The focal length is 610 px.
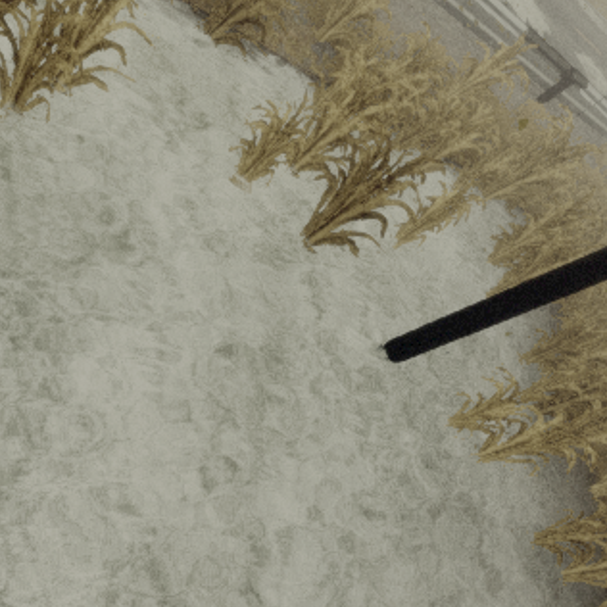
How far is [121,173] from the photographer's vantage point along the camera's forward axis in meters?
5.99

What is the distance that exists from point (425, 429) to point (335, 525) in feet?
6.05

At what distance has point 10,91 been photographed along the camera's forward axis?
5141mm

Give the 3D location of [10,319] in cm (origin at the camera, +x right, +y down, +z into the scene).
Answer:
(-219, 13, 476)

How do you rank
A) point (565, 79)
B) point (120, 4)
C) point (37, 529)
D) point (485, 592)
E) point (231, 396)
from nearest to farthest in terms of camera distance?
point (37, 529) → point (120, 4) → point (231, 396) → point (485, 592) → point (565, 79)

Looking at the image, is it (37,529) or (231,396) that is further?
(231,396)

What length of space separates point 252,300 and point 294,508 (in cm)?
208

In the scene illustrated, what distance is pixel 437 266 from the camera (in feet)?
28.3

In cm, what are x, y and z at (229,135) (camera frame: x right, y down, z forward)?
(-83, -191, 716)

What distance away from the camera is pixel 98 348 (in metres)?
5.08

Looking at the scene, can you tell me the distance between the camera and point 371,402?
264 inches

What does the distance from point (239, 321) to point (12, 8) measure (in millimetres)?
3158

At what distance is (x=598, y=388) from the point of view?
25.7ft

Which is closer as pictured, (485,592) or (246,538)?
(246,538)

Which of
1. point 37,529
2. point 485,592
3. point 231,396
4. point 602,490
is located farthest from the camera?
point 602,490

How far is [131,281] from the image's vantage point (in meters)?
5.54

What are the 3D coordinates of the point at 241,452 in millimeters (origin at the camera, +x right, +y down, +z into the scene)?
(-542, 1330, 5446)

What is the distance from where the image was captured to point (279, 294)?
6557 millimetres

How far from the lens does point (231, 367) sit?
5.78 meters

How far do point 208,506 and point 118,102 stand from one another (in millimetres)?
4042

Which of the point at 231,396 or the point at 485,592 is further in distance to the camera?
the point at 485,592

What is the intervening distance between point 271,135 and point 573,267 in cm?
321

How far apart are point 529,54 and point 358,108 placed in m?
9.26
